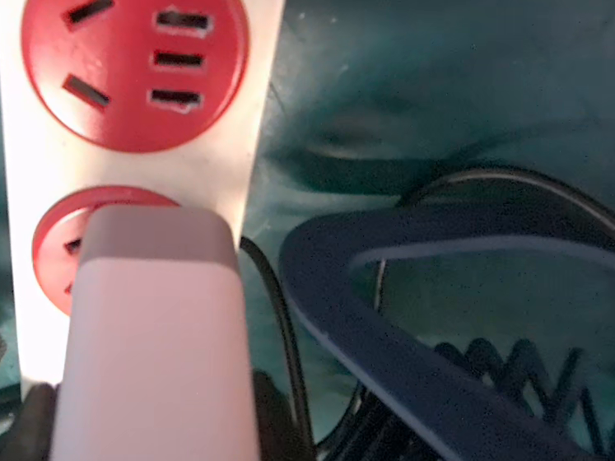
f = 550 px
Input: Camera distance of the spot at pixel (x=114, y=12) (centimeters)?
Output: approx. 7.3 cm
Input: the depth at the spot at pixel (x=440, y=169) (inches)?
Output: approx. 5.6 in
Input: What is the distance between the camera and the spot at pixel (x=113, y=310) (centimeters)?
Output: approx. 7.6 cm
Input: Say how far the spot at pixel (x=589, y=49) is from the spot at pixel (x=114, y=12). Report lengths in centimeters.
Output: approx. 9.8 cm
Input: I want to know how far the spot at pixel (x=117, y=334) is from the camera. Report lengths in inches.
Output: approx. 2.9 in
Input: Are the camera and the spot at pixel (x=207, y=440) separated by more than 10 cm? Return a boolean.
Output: false
